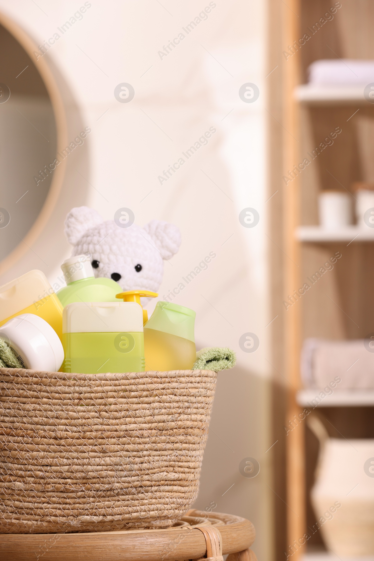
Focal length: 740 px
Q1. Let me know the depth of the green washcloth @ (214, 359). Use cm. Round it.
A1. I'd estimate 70 cm.

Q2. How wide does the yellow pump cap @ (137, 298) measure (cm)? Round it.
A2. I'd say 4 cm.

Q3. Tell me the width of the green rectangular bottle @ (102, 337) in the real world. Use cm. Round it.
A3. The green rectangular bottle @ (102, 337): about 7 cm.

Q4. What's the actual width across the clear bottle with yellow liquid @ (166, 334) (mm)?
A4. About 52 mm across.

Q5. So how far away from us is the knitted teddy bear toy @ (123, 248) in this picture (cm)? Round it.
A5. Its depth is about 79 cm.

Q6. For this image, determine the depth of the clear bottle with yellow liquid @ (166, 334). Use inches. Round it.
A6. Maybe 27 in.

